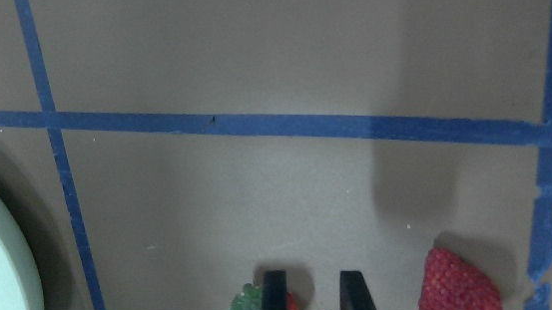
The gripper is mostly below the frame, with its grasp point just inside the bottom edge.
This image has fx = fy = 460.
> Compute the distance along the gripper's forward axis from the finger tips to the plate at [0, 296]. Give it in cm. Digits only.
14.5
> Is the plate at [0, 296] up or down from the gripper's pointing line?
down
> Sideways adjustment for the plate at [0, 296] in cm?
left 20.2
